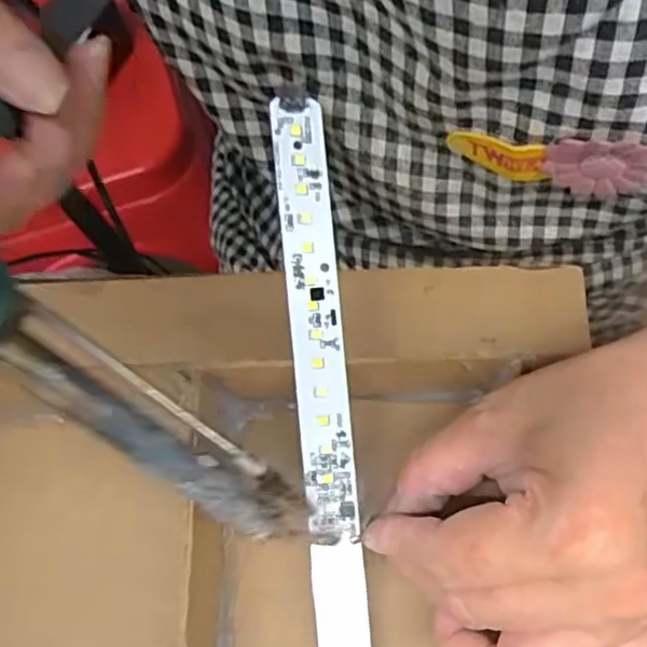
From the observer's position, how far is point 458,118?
0.231 m

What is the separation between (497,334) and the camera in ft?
0.882

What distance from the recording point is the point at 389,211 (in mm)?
291

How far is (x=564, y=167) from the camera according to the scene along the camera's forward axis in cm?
22.9

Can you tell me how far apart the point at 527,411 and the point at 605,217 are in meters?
0.105

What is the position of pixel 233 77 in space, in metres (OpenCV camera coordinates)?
(-0.027, -0.084, 0.270)

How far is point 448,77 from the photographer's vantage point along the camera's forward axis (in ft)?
0.704

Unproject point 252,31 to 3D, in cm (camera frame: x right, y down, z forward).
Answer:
(-1.8, -9.0, 24.6)

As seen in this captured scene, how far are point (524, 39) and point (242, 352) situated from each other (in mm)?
181

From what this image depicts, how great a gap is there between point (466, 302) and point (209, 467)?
135 mm

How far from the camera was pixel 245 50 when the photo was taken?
0.254 meters

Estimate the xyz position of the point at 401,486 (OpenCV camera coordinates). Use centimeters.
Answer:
(2.7, 5.4, 21.3)

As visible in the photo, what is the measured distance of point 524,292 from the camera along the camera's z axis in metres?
0.274

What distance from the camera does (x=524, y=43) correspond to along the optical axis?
188 mm

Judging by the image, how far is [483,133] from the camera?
0.233 m
